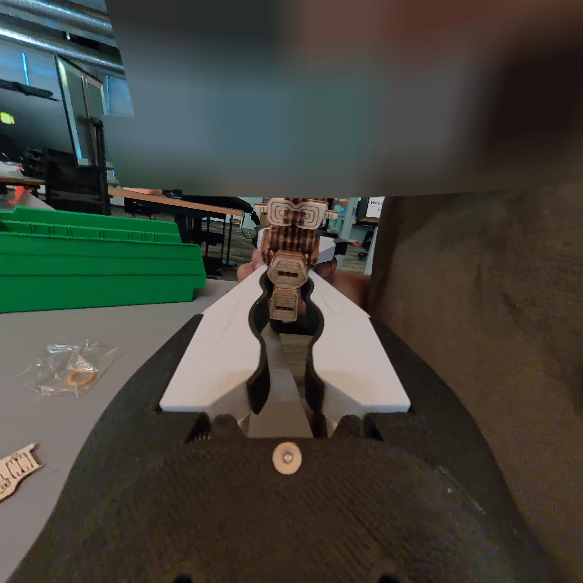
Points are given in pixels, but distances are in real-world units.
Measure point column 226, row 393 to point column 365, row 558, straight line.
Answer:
43 millimetres
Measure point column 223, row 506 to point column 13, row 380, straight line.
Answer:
290 millimetres
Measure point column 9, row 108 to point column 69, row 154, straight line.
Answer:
3599 millimetres
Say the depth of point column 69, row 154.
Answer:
2294 millimetres
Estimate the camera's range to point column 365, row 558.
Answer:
38 millimetres
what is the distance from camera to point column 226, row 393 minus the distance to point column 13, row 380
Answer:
-148 millimetres
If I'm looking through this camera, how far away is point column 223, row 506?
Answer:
44 millimetres
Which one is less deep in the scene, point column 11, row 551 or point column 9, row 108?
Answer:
point column 11, row 551
